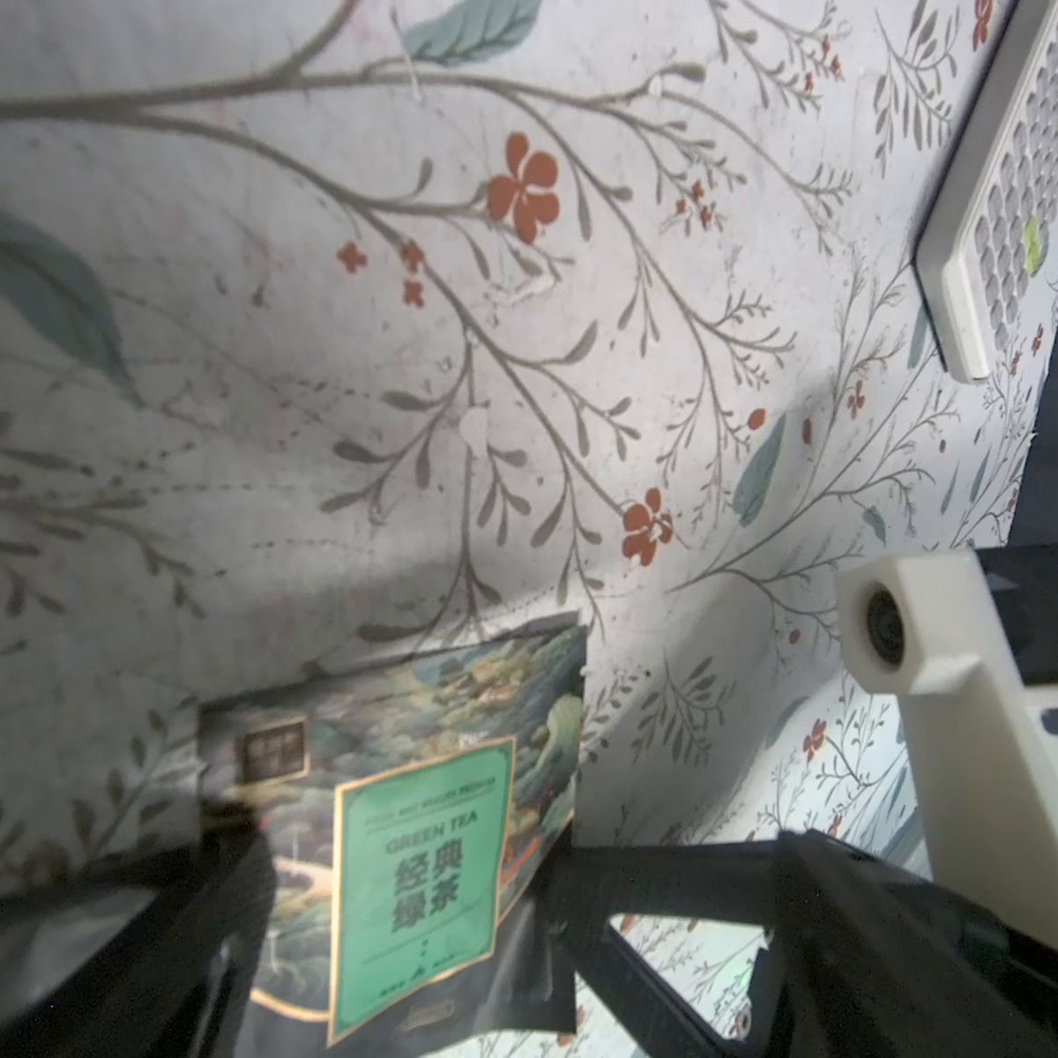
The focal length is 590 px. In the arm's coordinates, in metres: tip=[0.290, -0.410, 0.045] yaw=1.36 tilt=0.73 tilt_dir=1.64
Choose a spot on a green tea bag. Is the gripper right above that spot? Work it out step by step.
Green tea bag: at (420, 878)
Going straight down, the gripper lands at: (422, 776)
Error right in the picture ≈ -0.001 m
Error up in the picture ≈ -0.022 m
Picture right, in the arm's axes = (cos(yaw), sin(yaw)) = (cos(1.36), sin(1.36)) = (0.209, 0.978)
Picture up, in the arm's axes = (-sin(yaw), cos(yaw)) = (-0.978, 0.209)
Move = error right × picture right + error up × picture up = -0.001 × (0.209, 0.978) + (-0.022) × (-0.978, 0.209) = (0.021, -0.006) m
Target = tip + move = (0.290, -0.410) + (0.021, -0.006) = (0.311, -0.416) m
Length of the move = √(0.021² + (-0.006)²) = 0.022 m
Lined up (within 0.02 m)? 0.022 ≥ 0.02, so no
